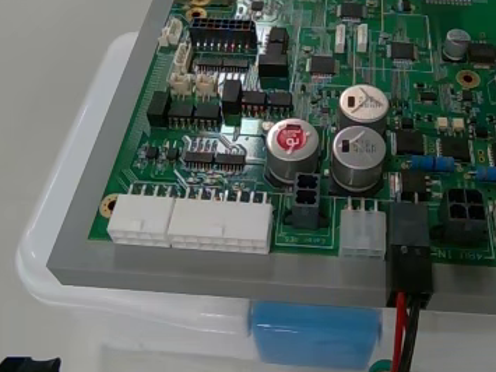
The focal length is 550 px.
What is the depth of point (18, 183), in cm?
37.8
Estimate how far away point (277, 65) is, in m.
0.220
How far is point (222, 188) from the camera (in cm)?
19.2
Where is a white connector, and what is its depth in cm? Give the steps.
Position in the image: (129, 218)
Edge pixels: (111, 217), (168, 222)
Span in pixels = √((168 − 111)² + (222 − 217)²) = 57 px
Actual span ≈ 1.8 cm
Distance from the camera = focal length × actual span / span in pixels = 550 × 1.8 / 57 = 17.4 cm
